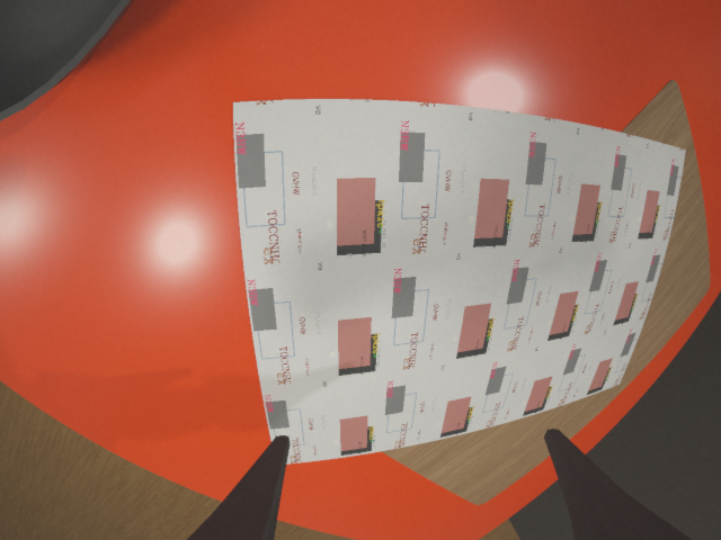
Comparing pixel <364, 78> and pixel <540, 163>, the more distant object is pixel <540, 163>.
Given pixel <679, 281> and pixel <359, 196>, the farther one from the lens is pixel <679, 281>.
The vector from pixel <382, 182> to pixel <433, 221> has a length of 3.2 centimetres.
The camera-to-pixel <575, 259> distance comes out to 20.7 centimetres.
